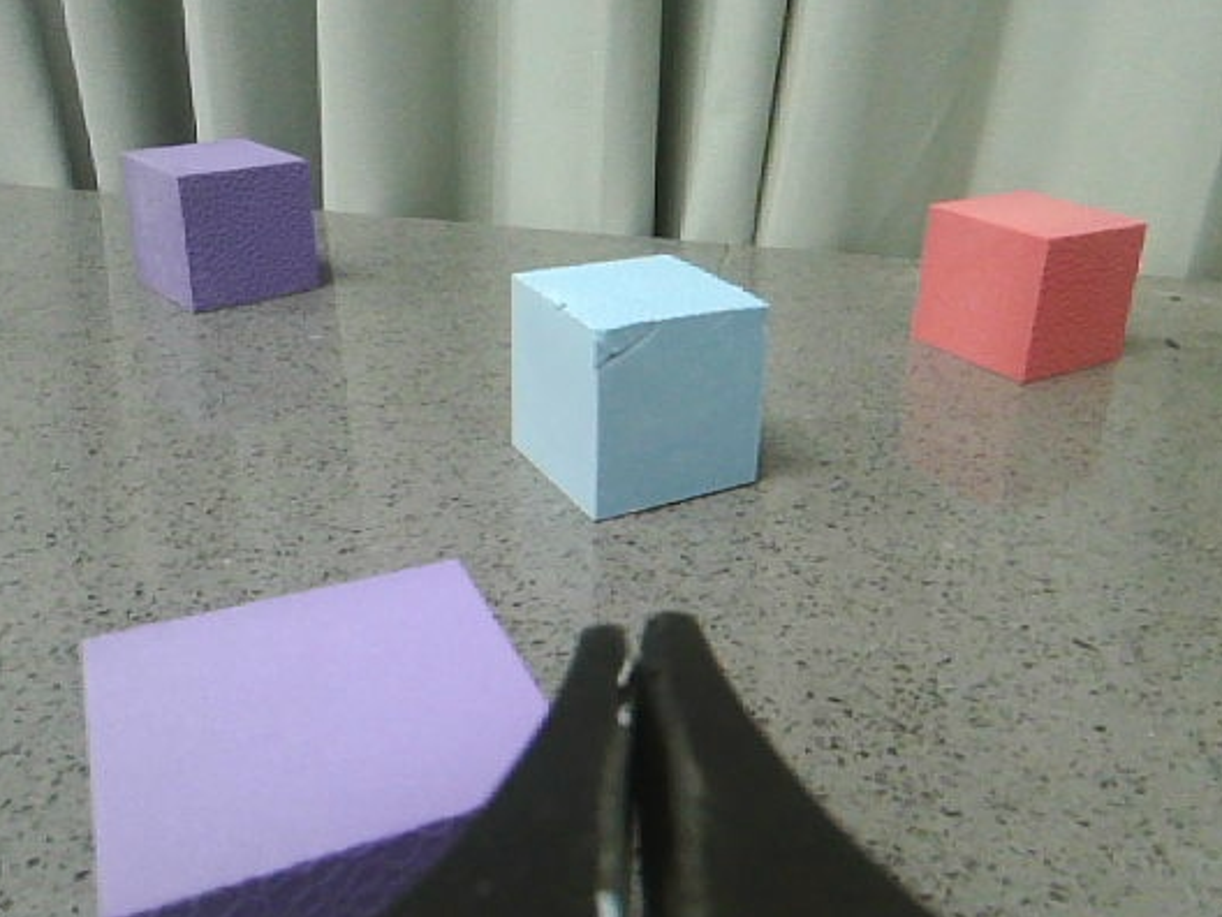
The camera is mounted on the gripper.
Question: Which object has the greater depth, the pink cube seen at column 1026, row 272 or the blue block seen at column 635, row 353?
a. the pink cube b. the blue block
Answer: a

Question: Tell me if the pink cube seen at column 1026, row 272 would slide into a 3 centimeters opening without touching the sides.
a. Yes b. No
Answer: b

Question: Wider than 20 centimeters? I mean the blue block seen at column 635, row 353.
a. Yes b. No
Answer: b

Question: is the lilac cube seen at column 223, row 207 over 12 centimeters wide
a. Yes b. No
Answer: b

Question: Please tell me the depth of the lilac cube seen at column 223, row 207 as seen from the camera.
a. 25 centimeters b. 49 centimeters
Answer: b

